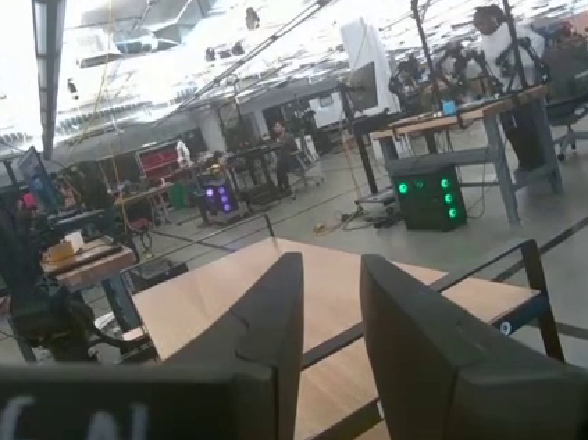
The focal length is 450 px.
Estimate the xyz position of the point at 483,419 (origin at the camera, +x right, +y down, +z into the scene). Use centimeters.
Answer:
(2.3, 2.4, 5.4)

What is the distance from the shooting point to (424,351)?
0.069 m

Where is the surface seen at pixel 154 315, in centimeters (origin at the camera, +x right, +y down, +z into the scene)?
(-14.7, 10.1, 47.1)

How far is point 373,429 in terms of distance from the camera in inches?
8.94

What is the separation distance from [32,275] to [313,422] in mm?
584

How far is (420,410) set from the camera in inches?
2.79

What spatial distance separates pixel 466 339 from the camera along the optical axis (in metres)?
0.069

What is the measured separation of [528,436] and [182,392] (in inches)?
1.40

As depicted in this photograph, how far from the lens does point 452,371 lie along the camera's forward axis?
6.1cm

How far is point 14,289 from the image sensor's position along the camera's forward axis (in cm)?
63.9

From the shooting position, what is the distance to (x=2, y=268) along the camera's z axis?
630mm

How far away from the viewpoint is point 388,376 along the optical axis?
83mm

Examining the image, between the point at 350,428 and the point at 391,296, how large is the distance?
0.156 meters

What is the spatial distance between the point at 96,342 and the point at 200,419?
31.73 inches

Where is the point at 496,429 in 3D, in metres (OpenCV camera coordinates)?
(0.023, 0.024, 0.051)

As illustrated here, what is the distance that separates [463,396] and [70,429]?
47 mm

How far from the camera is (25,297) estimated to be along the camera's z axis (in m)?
0.644

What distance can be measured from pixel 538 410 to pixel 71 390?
4.3cm
